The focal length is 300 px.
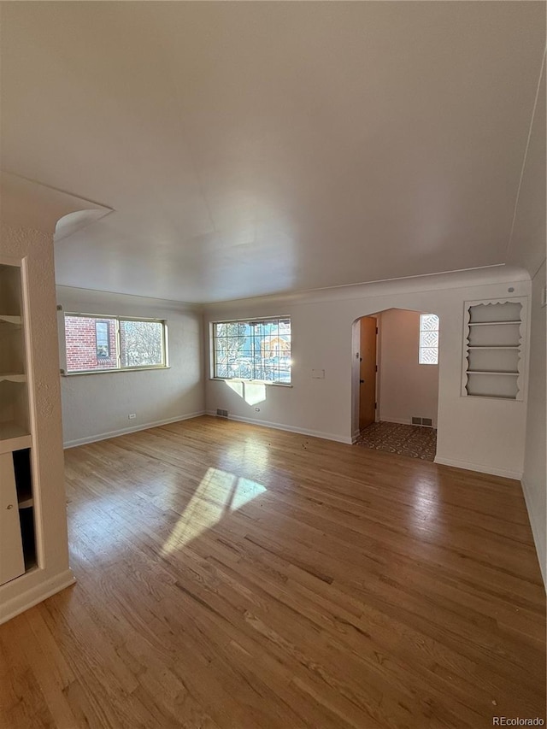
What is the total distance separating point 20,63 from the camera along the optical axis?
0.91 metres

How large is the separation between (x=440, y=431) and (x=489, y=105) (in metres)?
3.68

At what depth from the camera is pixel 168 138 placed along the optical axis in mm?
1244

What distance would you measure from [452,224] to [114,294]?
4.80m

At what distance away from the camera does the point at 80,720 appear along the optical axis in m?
1.22

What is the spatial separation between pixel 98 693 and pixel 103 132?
2.40 m

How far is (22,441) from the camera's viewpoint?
5.87 feet

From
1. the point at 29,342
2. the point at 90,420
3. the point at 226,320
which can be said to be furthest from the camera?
the point at 226,320

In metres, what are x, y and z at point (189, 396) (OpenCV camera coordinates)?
(-1.85, 0.69, 6.55)

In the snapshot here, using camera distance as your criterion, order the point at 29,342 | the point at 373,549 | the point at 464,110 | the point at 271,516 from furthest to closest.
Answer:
1. the point at 271,516
2. the point at 373,549
3. the point at 29,342
4. the point at 464,110

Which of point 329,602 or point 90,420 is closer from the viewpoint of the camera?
point 329,602

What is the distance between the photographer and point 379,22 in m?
0.80

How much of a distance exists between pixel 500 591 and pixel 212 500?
2327 millimetres

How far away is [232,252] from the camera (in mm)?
2770

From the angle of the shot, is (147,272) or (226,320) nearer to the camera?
(147,272)

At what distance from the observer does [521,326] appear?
133 inches

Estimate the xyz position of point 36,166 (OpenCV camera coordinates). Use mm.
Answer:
(-1144, -956, 1438)

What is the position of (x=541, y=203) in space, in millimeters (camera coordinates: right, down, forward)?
(1496, -897, 1665)

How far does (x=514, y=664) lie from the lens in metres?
1.44

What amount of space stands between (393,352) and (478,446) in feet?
8.67

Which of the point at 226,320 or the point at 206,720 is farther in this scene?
the point at 226,320

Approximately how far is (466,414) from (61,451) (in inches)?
166

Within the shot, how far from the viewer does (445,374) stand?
388cm
